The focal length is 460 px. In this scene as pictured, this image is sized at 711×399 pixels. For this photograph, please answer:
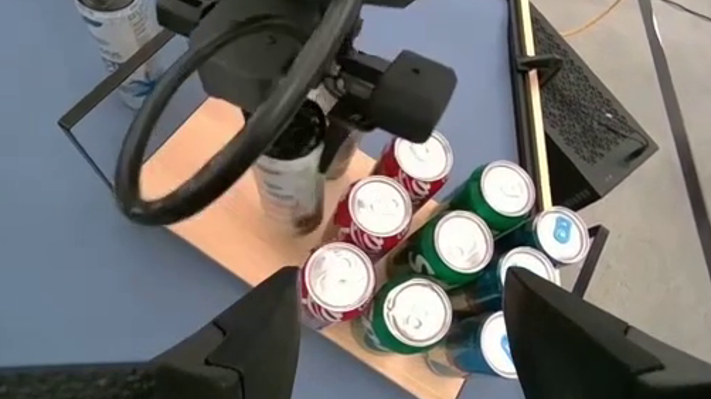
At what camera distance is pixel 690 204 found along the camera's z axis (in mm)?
1758

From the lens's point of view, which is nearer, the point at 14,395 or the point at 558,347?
the point at 14,395

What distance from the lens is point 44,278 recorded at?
0.454m

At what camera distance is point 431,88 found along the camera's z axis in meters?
0.255

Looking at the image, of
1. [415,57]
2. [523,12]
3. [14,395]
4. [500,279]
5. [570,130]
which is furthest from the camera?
[570,130]

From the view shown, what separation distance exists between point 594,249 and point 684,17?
2.493 meters

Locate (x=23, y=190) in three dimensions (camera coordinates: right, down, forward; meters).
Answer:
(-0.346, -0.009, 0.482)

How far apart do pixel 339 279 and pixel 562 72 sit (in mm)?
953

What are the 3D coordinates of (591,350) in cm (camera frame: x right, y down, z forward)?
(3.7, 2.4, 7.1)

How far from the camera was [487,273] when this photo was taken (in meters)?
0.390

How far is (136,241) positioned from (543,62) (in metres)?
0.590

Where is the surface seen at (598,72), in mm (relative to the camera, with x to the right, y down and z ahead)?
(1037, -541, 1941)

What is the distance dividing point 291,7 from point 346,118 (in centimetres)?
8.7

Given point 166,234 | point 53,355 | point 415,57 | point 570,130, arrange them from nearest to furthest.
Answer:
1. point 415,57
2. point 53,355
3. point 166,234
4. point 570,130

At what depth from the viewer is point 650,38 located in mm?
2099

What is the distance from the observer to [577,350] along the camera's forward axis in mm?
75

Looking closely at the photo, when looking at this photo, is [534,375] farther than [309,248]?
No

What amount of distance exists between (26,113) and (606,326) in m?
0.609

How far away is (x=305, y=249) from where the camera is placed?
0.477 meters

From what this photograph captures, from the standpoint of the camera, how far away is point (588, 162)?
983mm

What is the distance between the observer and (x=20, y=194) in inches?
18.89

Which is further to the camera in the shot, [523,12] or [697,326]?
[697,326]

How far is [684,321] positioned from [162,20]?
184.1cm
